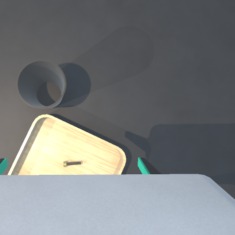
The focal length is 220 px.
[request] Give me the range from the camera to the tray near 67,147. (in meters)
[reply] Its depth is about 0.476 meters.
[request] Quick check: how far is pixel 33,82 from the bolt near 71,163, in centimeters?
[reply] That's roughly 18.7 centimeters.
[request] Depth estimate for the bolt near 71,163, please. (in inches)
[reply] Looks like 18.4 inches.
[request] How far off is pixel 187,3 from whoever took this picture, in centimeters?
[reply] Pixel 187,3 sits about 55.1 centimeters away.
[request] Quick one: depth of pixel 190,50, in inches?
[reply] It's roughly 21.4 inches from the lens.
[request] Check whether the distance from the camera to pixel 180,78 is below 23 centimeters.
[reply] nope
